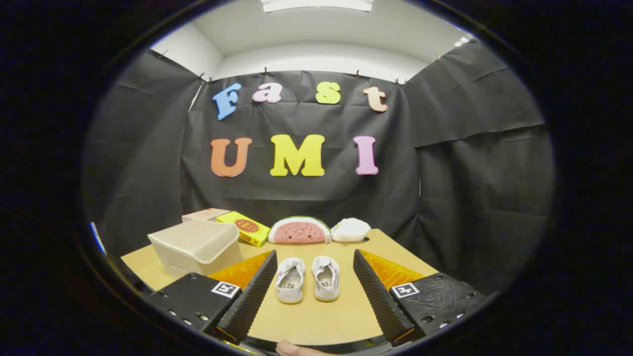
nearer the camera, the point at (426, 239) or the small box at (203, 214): the small box at (203, 214)
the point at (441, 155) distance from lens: 80.2 cm
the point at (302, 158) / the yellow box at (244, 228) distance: 61.7 cm
